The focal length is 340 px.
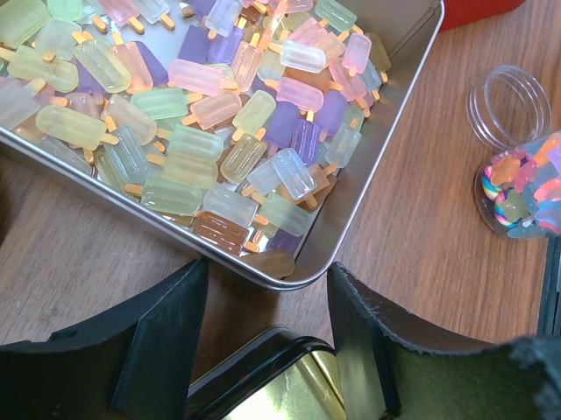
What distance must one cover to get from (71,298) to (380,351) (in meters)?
0.146

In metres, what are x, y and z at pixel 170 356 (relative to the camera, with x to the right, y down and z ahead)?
(-0.033, 0.042, 0.098)

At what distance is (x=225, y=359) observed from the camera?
17.0 centimetres

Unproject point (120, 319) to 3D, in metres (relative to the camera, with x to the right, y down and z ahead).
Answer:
(-0.041, 0.026, 0.083)

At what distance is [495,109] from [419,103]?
0.236 ft

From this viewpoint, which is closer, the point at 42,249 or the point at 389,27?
the point at 42,249

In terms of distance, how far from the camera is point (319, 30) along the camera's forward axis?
0.212 meters

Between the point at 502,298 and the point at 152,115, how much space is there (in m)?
0.247

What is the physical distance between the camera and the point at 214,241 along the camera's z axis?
168mm

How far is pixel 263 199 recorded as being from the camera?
0.602 feet

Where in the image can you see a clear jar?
[526,197]

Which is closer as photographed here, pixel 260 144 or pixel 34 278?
pixel 34 278

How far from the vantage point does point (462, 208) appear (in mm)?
234

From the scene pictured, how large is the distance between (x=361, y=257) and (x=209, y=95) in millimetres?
126

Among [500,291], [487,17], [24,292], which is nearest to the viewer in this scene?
[24,292]

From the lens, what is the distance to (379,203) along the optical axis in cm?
21.4

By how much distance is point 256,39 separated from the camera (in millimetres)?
198

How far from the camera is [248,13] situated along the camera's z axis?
19.9cm
